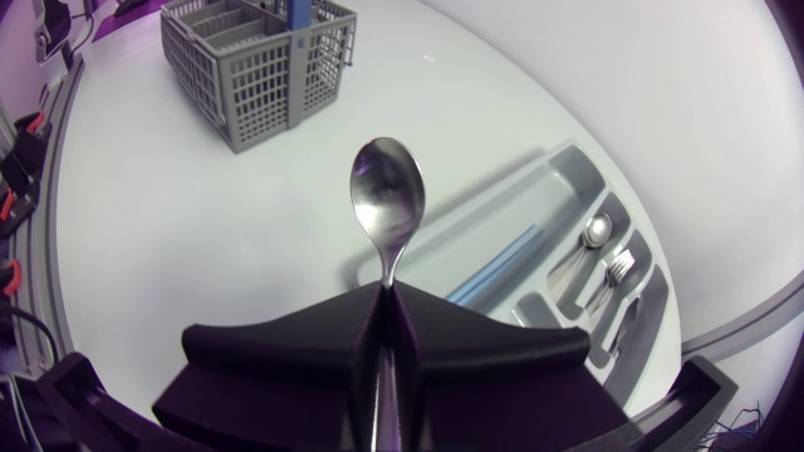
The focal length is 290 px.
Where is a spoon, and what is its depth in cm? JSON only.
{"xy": [386, 176], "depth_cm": 10.3}
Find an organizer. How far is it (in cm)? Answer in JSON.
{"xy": [258, 69], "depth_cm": 19.8}
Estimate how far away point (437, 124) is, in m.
0.35
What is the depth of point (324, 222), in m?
0.24
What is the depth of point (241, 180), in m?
0.24
